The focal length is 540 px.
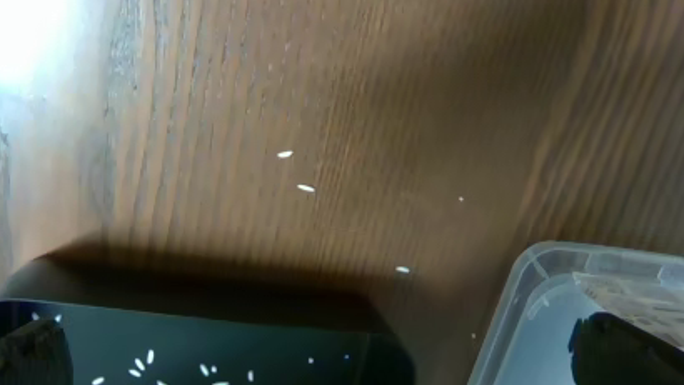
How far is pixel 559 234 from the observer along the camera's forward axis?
0.282m

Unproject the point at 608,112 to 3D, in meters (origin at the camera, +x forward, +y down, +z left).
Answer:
(0.260, -0.038, -0.126)

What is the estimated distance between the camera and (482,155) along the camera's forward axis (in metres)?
0.257

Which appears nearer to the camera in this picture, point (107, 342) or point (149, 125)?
point (149, 125)

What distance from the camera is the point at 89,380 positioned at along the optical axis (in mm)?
262

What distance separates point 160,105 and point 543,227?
193mm

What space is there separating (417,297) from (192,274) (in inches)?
4.43

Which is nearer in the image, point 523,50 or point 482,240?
point 523,50

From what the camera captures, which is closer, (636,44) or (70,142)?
(70,142)

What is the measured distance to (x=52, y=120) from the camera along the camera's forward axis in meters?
0.214

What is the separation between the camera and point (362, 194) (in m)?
0.253

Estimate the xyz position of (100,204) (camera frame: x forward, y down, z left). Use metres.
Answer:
(0.231, 0.005, 0.105)

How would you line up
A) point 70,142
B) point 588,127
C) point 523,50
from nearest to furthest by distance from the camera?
point 70,142
point 523,50
point 588,127

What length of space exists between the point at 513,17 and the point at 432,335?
164 millimetres

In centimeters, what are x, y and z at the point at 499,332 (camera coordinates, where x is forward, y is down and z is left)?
(29.6, 7.4, -8.3)

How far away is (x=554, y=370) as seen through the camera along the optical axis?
297mm

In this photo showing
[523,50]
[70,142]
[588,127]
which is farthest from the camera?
[588,127]

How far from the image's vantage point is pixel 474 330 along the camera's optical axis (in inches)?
11.66

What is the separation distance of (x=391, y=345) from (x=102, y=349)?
137mm

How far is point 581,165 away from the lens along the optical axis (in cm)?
26.9

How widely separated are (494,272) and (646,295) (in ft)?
0.259

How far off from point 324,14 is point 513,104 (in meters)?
0.097

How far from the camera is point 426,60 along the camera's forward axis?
0.766ft
